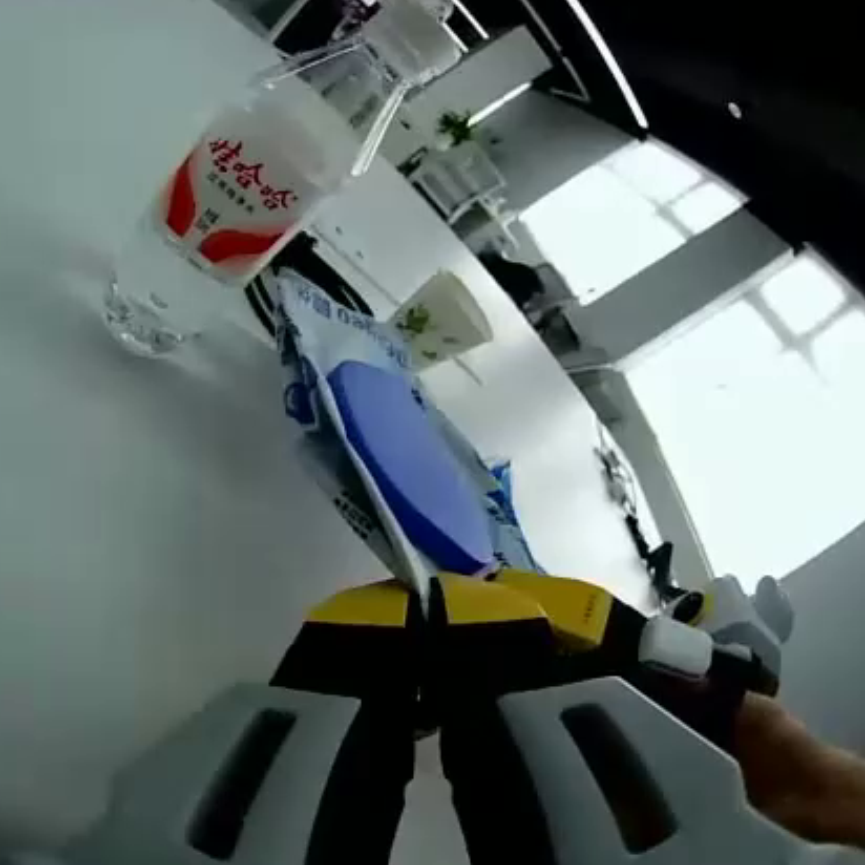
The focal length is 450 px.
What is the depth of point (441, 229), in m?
0.935
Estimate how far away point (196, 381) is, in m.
0.194
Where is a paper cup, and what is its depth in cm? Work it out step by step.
Location: (441, 322)
Edges: (424, 286), (456, 356)
Size in pixels = sqrt((456 - 424)^2 + (356 - 286)^2) = 77 px
Actual size: about 6.2 cm
Depth = focal length * actual size / size in pixels = 450 * 6.2 / 77 = 36.2 cm
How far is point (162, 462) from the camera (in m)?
0.158
